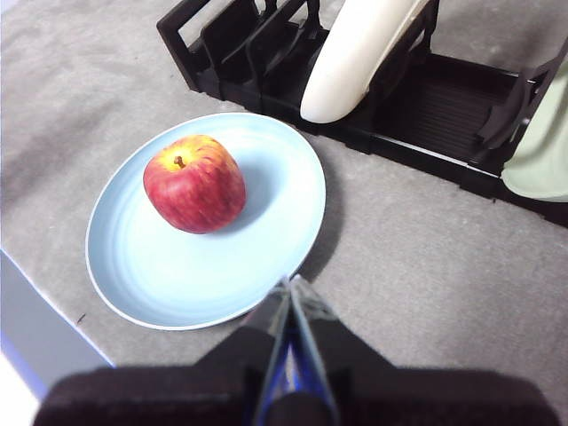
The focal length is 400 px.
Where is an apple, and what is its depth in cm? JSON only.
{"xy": [193, 184], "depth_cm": 27.5}
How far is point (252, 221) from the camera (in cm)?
32.6
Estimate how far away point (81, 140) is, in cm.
42.8
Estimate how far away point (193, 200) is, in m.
0.278
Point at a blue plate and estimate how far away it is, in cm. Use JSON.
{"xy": [267, 240], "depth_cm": 31.1}
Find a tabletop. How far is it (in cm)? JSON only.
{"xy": [426, 257], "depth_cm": 28.3}
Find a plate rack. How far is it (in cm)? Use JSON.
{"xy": [444, 106], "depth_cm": 34.3}
